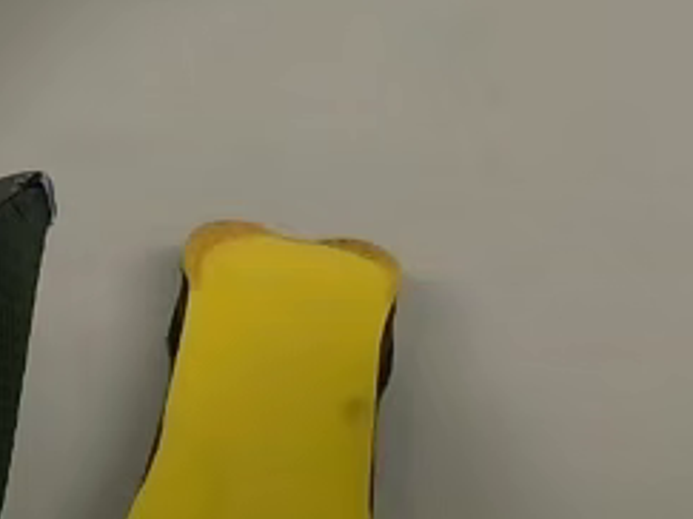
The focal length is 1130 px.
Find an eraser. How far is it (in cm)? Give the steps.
Pixel: (258, 460)
Endpoints: (151, 446), (374, 479)
Size in pixels = sqrt((374 - 151)**2 + (479 - 446)**2) = 225 px
True size ~ 3.1 cm
Distance = focal length * true size / size in pixels = 1130 * 3.1 / 225 = 15.6 cm
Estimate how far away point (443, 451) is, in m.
0.179
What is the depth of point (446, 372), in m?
0.191
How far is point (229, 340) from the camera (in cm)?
16.6
